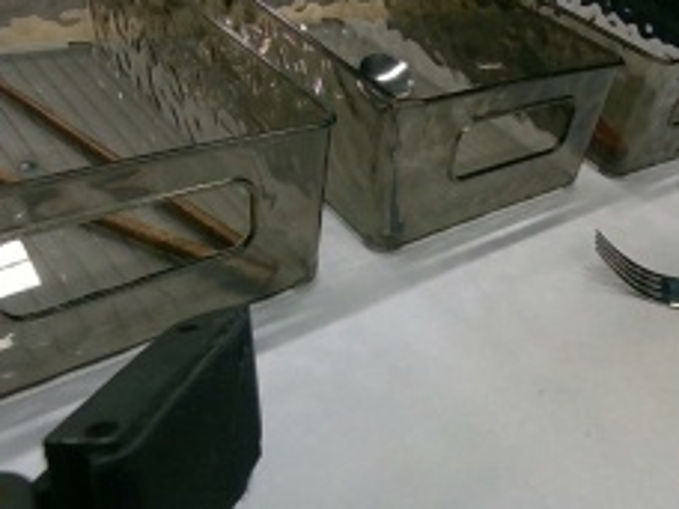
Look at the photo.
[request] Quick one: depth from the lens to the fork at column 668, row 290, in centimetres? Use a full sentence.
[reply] The estimated depth of the fork at column 668, row 290 from the camera is 29.2 cm.
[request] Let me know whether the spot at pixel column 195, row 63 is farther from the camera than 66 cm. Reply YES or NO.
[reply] NO
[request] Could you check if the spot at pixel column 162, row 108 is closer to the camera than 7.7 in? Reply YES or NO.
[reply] NO
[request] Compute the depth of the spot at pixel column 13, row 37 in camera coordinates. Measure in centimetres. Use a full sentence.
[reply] In camera coordinates, the spot at pixel column 13, row 37 has a depth of 41.4 cm.
